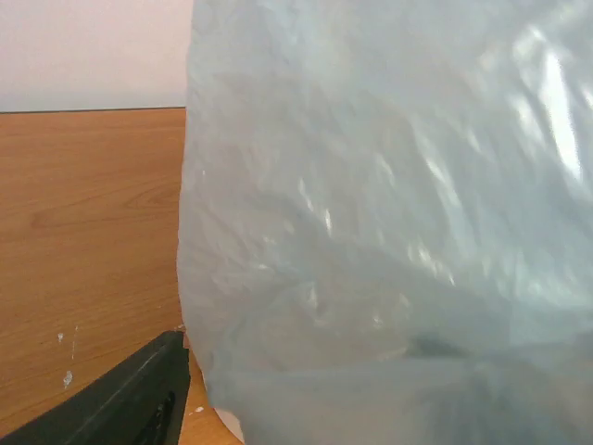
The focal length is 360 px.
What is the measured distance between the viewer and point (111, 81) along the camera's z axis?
52.6 centimetres

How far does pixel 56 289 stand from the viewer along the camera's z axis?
0.337 metres

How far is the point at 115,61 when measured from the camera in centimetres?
50.8

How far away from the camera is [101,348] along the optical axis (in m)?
0.315

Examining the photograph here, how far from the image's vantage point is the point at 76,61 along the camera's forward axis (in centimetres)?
48.5

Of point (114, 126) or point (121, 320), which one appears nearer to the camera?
point (121, 320)

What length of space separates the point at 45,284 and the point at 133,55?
0.346m

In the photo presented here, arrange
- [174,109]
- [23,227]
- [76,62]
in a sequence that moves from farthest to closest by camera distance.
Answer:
1. [174,109]
2. [76,62]
3. [23,227]

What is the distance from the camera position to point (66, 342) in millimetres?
309

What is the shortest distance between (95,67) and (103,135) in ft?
0.325

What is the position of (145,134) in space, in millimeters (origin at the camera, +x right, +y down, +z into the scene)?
(-214, -129, 523)

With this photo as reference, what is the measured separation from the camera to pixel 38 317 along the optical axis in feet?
1.039

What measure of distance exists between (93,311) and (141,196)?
160 mm

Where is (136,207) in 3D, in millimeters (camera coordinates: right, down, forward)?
(-187, -20, 431)

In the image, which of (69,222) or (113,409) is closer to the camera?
(113,409)

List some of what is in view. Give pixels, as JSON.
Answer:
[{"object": "bag", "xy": [388, 205]}]

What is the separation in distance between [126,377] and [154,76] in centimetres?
57.6

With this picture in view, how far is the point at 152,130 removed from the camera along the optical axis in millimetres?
534
